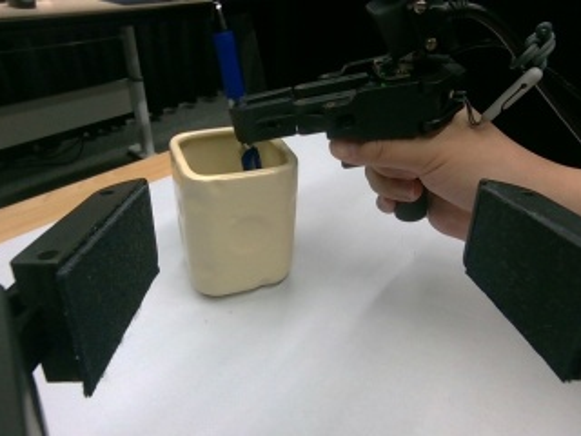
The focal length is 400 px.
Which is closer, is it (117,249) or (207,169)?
(117,249)

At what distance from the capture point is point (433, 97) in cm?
21.7

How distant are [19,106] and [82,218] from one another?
176.2 centimetres

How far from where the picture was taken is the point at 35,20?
2.999 feet

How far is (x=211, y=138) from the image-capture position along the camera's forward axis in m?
0.309

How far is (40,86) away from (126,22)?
94.3 centimetres

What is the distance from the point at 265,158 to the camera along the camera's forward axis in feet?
1.035

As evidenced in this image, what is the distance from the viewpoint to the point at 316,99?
0.787 ft

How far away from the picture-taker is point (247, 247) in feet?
0.930

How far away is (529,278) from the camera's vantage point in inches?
3.31

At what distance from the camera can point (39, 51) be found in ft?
5.567

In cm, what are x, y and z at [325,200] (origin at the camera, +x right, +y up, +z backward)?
(3.9, 1.9, -43.7)

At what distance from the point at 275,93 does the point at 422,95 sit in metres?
0.096

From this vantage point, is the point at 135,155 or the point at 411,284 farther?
the point at 135,155

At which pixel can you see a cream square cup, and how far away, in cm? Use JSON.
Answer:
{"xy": [235, 218], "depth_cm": 26.4}

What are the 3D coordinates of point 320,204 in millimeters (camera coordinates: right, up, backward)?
(32, 15, -432)

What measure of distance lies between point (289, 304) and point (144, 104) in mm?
1685

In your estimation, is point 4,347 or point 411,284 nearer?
point 4,347
